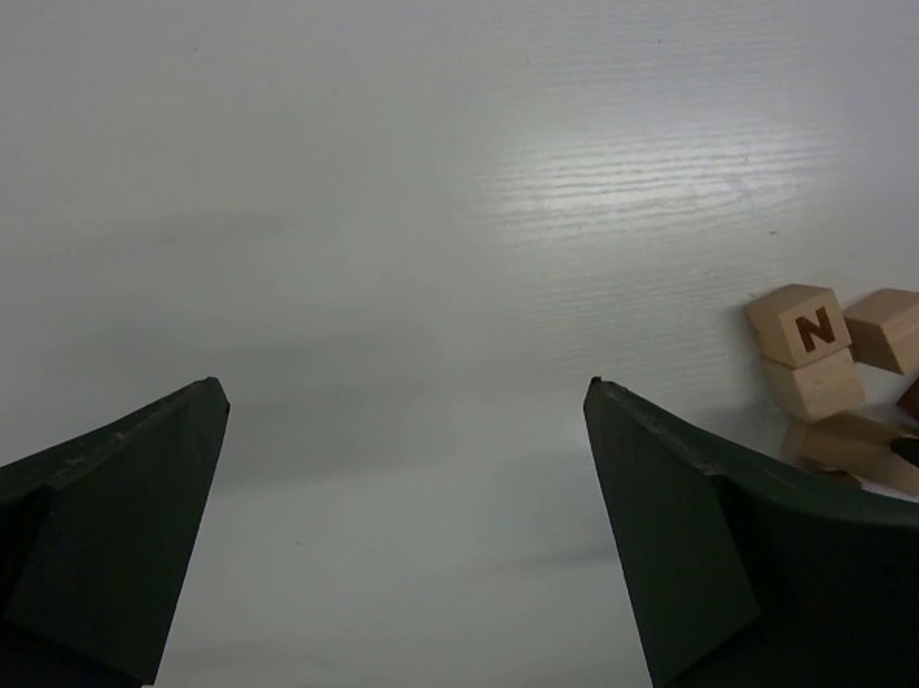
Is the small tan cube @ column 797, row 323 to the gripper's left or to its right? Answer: Confirmed: right.
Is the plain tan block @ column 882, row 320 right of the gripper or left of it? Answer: Going by the photo, right.
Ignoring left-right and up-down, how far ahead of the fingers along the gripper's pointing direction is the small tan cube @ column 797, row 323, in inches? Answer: About 4 in, forward only.
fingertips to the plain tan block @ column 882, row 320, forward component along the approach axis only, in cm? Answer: The plain tan block @ column 882, row 320: 10 cm.
